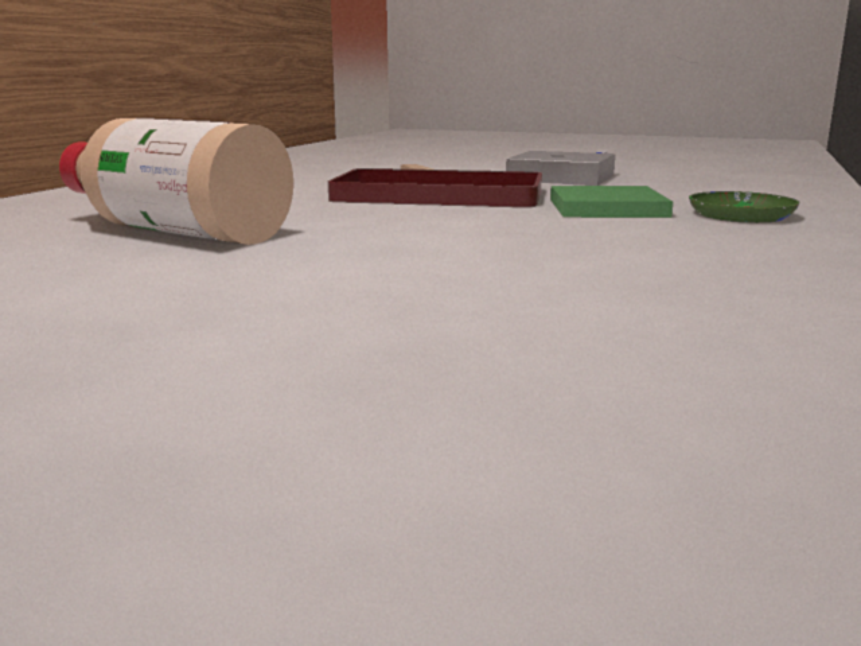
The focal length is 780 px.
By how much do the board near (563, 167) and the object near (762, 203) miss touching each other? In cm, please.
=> About 11 centimetres
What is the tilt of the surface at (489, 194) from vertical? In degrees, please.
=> About 0°
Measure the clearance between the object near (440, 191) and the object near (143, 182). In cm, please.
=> About 9 centimetres
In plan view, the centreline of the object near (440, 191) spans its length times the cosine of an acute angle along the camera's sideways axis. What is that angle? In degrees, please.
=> About 10°
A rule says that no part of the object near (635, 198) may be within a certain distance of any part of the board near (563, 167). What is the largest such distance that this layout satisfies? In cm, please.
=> About 7 centimetres
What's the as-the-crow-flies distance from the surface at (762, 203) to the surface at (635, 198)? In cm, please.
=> About 8 centimetres
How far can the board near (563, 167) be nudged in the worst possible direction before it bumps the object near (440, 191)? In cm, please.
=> About 4 centimetres
